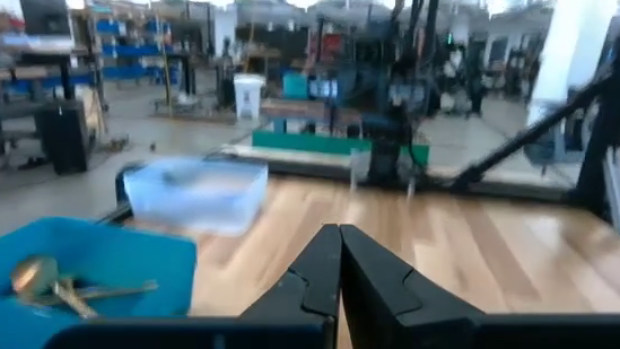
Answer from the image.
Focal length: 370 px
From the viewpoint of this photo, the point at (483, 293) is 40.9 centimeters away.
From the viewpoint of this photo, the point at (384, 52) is 53.3 centimeters away.
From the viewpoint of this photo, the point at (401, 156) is 74.4 centimeters away.
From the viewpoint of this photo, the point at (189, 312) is 35.8 centimeters away.
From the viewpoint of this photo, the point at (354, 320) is 8.5 centimeters away.
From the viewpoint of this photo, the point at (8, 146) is 345.7 centimeters away.
